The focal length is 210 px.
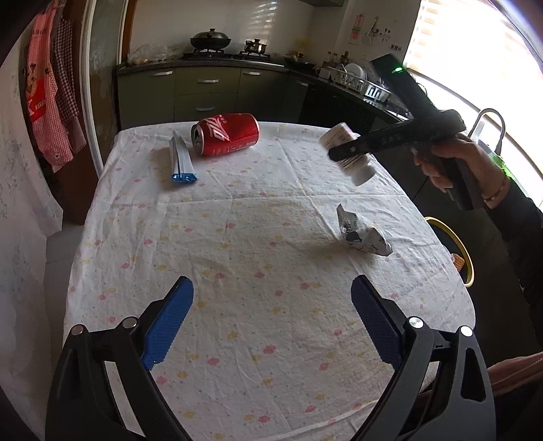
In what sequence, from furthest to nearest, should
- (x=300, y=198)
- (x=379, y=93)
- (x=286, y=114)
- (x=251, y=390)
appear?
1. (x=286, y=114)
2. (x=379, y=93)
3. (x=300, y=198)
4. (x=251, y=390)

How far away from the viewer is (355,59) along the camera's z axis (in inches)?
49.40

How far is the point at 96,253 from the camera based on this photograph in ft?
0.570

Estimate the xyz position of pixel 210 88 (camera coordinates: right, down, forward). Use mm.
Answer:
(-414, -945, 1203)

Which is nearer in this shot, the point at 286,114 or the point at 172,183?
the point at 172,183

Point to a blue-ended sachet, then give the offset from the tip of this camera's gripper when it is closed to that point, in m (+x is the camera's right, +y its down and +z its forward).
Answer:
(182, 159), offset (-0.130, -0.130, 0.153)

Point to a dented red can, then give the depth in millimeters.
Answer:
(226, 134), 318 millimeters

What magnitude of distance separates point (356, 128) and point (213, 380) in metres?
1.210

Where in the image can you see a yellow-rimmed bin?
[456, 244]

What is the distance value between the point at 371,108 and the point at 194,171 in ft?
3.311

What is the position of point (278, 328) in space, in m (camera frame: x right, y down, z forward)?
(0.008, 0.096, 0.174)

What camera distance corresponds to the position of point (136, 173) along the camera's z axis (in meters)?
0.273

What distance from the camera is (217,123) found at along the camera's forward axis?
1.031 feet

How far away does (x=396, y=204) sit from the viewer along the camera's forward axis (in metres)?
0.368

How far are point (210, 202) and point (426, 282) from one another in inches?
13.31

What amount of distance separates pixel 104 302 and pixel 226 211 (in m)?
0.181

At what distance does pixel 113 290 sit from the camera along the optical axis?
0.156 meters

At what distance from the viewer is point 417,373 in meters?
0.040

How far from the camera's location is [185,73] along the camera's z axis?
3.407ft

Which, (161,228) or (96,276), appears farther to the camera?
(161,228)
